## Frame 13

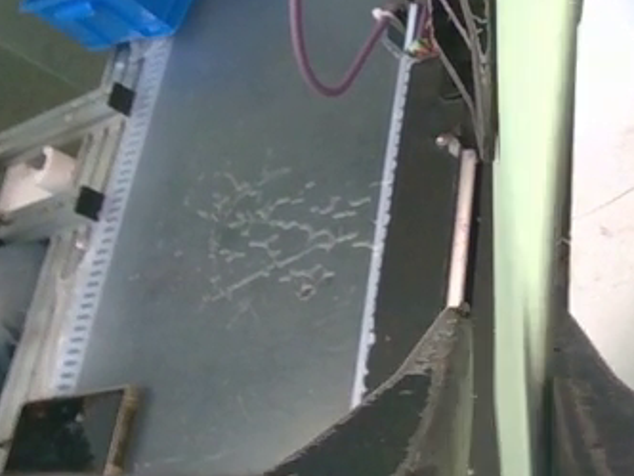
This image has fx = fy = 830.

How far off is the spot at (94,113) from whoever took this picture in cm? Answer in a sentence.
Along the camera's viewing axis, the spot at (94,113) is 95.1 cm out.
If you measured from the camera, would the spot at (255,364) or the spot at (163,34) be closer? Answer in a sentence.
Of the spot at (255,364) and the spot at (163,34), the camera is closer to the spot at (255,364).
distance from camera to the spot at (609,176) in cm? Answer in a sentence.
Seen from the camera, the spot at (609,176) lies at a depth of 47.0 cm.
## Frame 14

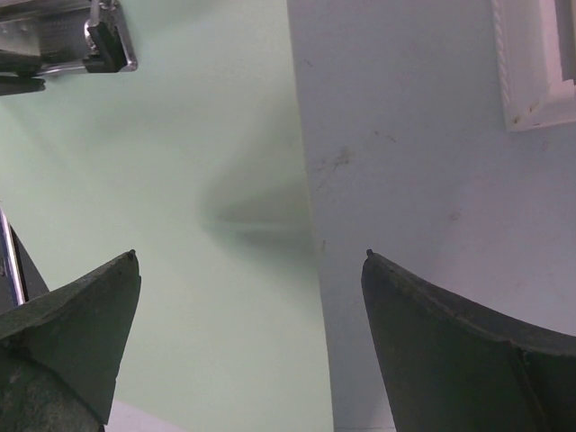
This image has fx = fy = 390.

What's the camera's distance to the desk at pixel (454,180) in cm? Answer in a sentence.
The estimated depth of the desk at pixel (454,180) from the camera is 22.0 cm.
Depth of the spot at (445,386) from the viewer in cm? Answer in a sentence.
Measured from the camera, the spot at (445,386) is 8.8 cm away.
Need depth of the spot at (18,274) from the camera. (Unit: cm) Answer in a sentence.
As far as I can tell, the spot at (18,274) is 36.8 cm from the camera.
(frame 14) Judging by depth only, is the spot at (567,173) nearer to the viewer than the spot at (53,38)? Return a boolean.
false
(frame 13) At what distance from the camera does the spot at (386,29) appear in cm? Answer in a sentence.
As far as I can tell, the spot at (386,29) is 67.4 cm from the camera.
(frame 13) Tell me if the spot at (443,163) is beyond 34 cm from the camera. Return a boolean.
true
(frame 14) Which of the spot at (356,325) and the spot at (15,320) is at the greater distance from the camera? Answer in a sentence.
From the camera's viewpoint, the farther of the spot at (356,325) and the spot at (15,320) is the spot at (356,325).
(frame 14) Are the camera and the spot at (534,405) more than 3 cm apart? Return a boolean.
true
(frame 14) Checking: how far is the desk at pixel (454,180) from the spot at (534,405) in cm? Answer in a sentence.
The real-world distance between the desk at pixel (454,180) and the spot at (534,405) is approximately 17.3 cm.
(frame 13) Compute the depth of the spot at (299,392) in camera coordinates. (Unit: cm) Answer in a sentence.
The spot at (299,392) sits 58.3 cm from the camera.
